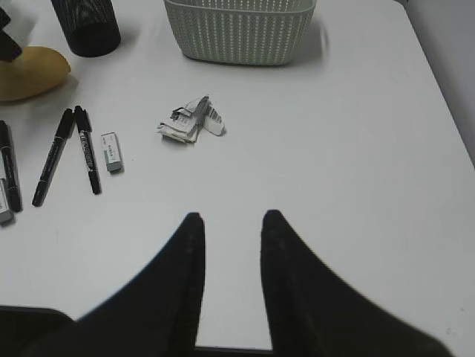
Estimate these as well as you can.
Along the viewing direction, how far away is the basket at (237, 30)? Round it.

18 inches or so.

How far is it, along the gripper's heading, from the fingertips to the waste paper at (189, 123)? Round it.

Roughly 12 inches ahead of the tips.

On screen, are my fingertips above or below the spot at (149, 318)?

The fingertips appear above the spot at (149, 318) in the image.

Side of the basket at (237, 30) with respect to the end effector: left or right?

Right, as far as I can tell.

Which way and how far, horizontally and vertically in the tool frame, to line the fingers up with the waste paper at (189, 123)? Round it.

It's 2 inches to the left and 2 inches down.

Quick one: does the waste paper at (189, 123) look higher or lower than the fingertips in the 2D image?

In the 2D image, the waste paper at (189, 123) appears higher than the fingertips.

